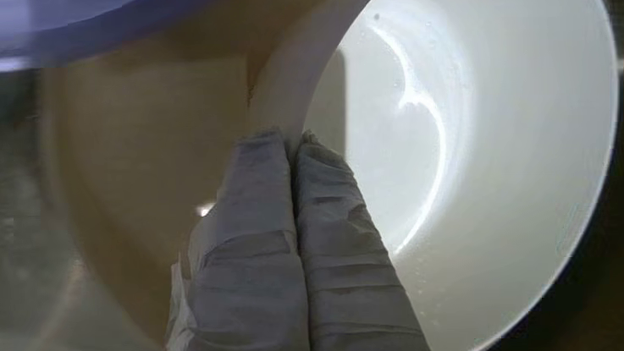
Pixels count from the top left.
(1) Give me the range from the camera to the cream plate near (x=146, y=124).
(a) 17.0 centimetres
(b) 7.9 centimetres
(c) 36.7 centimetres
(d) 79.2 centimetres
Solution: a
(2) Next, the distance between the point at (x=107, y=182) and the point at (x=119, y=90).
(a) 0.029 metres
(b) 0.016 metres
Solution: a
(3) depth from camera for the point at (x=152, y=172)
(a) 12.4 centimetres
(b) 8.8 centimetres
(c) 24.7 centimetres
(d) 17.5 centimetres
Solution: d
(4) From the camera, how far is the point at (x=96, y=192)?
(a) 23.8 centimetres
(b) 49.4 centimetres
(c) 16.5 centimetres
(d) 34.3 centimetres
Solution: c
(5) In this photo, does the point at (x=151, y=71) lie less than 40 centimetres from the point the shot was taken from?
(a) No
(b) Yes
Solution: b
